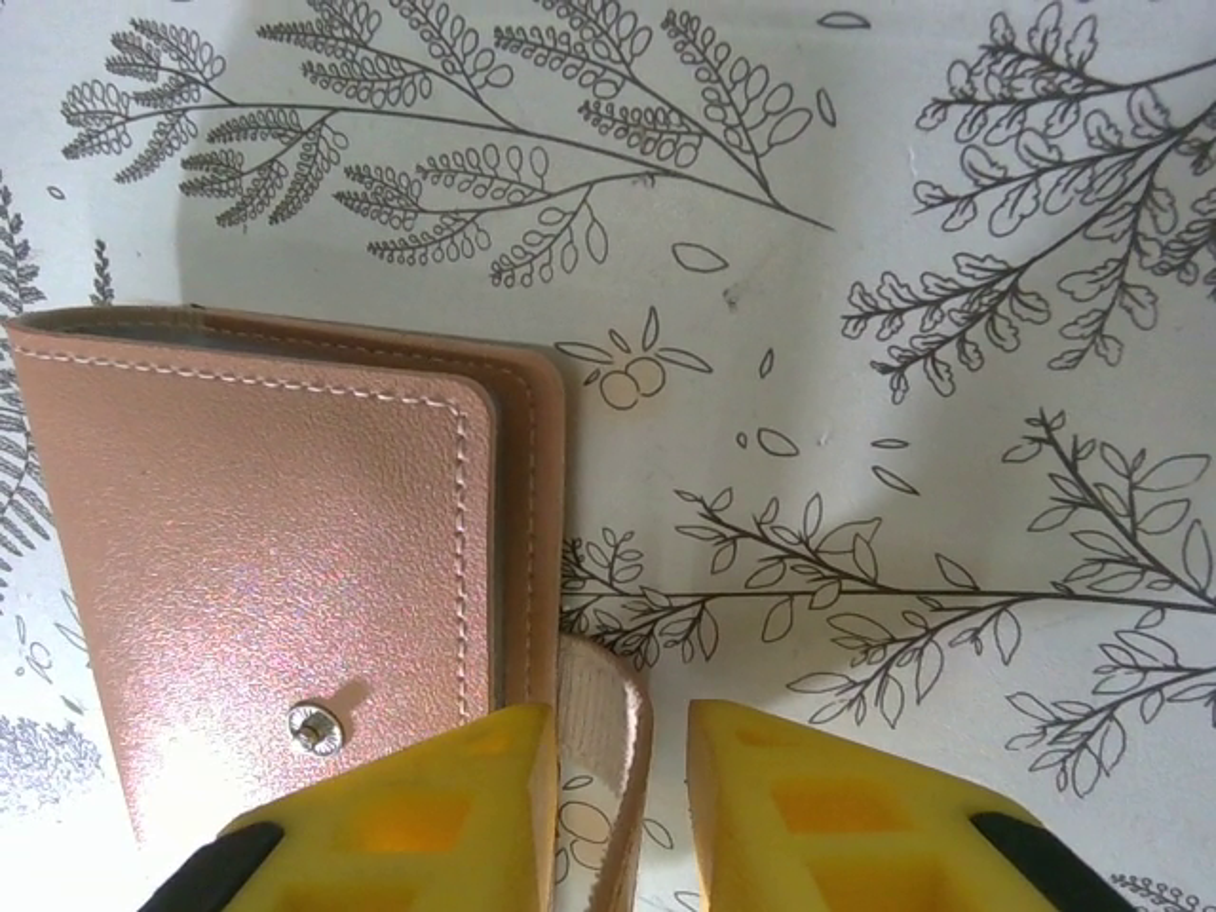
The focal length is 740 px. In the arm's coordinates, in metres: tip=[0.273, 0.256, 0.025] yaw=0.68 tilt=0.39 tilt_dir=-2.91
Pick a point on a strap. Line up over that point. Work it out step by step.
Strap: pixel (605, 721)
Going straight down, the gripper lands at: (651, 686)
Offset right in the picture ≈ -0.008 m
Offset up in the picture ≈ -0.008 m
Picture right, in the arm's axes = (cos(yaw), sin(yaw)) = (cos(0.68), sin(0.68)) = (0.778, 0.629)
Picture up, in the arm's axes = (-sin(yaw), cos(yaw)) = (-0.629, 0.778)
Move = offset right · picture right + offset up · picture up = -0.008 · (0.778, 0.629) + (-0.008) · (-0.629, 0.778) = (-0.001, -0.011) m
New position = tip + move = (0.273, 0.256) + (-0.001, -0.011) = (0.272, 0.245) m
Length of the move = √((-0.001)² + (-0.011)²) = 0.011 m
Lined up to begin with (within 0.02 m)? 0.011 < 0.02, so yes
